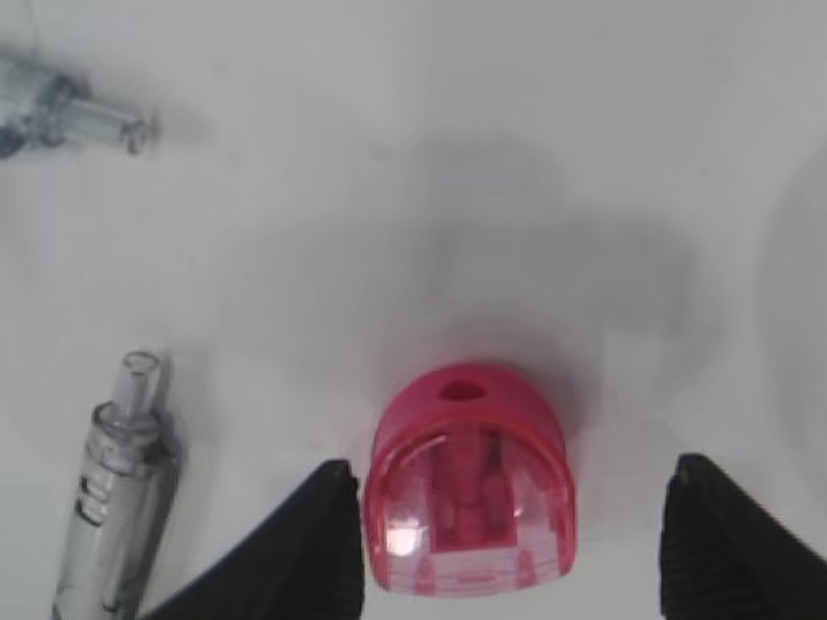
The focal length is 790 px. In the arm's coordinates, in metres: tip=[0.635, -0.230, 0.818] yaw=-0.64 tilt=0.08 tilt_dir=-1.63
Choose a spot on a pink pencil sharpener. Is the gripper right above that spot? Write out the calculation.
Pink pencil sharpener: pixel (469, 481)
Where the gripper would land: (506, 442)
Error right in the image ≈ -0.007 m
Error up in the image ≈ -0.008 m
Image right, in the arm's axes = (cos(yaw), sin(yaw)) = (cos(-0.64), sin(-0.64)) = (0.802, -0.597)
Image up, in the arm's axes = (-sin(yaw), cos(yaw)) = (0.597, 0.802)
Move = error right · image right + error up · image up = -0.007 · (0.802, -0.597) + (-0.008) · (0.597, 0.802) = (-0.010, -0.002) m
Target = tip + move = (0.635, -0.230) + (-0.010, -0.002) = (0.625, -0.232) m
Distance to move = √((-0.010)² + (-0.002)²) = 0.010 m
Lined up (within 0.02 m)? 0.010 < 0.02, so yes
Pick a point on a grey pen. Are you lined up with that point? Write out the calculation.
Grey pen: pixel (114, 505)
Where the gripper would land: (506, 442)
Error right in the image ≈ -0.068 m
Error up in the image ≈ -0.016 m
Image right, in the arm's axes = (cos(yaw), sin(yaw)) = (cos(-0.64), sin(-0.64)) = (0.802, -0.597)
Image up, in the arm's axes = (-sin(yaw), cos(yaw)) = (0.597, 0.802)
Move = error right · image right + error up · image up = -0.068 · (0.802, -0.597) + (-0.016) · (0.597, 0.802) = (-0.064, 0.028) m
Target = tip + move = (0.635, -0.230) + (-0.064, 0.028) = (0.571, -0.202) m
Distance to move = √((-0.064)² + 0.028²) = 0.070 m
Lined up (within 0.02 m)? 0.070 ≥ 0.02, so no
